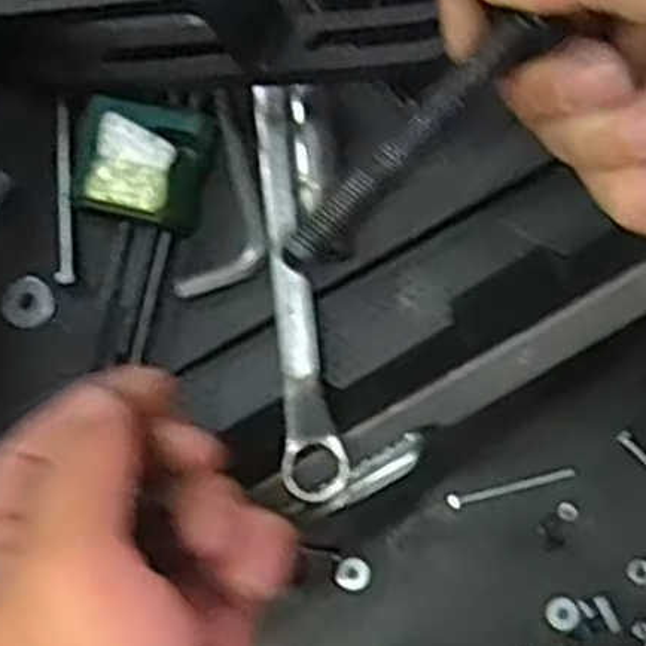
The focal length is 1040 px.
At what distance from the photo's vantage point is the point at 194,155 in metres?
0.45

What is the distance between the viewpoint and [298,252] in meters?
0.45

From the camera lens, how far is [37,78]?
460 mm

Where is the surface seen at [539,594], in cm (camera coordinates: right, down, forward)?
(15.8, 19.7, 75.3)

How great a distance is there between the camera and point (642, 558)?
75.0 centimetres

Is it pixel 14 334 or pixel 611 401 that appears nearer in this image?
pixel 14 334

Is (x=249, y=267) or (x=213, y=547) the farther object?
(x=249, y=267)

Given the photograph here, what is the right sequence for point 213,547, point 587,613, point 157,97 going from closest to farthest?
point 213,547
point 157,97
point 587,613

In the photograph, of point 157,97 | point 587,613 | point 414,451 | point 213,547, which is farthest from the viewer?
point 587,613

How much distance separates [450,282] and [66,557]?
0.802 ft

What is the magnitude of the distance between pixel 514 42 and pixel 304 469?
255 millimetres

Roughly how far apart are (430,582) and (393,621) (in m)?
0.04

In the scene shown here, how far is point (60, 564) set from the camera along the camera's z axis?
245 millimetres

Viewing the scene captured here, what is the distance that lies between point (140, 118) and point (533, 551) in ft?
1.53

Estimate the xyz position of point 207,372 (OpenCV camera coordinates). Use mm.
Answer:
(-50, 22, 462)

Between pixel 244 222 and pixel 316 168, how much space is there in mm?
40

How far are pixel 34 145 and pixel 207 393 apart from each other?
14.0cm

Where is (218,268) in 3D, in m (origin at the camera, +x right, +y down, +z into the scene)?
(-0.045, -0.024, 0.456)

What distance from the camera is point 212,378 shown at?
1.515 feet

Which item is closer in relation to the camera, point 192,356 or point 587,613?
point 192,356

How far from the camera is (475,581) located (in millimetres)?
759

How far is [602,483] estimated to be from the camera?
2.503 ft

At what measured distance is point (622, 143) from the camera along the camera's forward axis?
24.6 centimetres
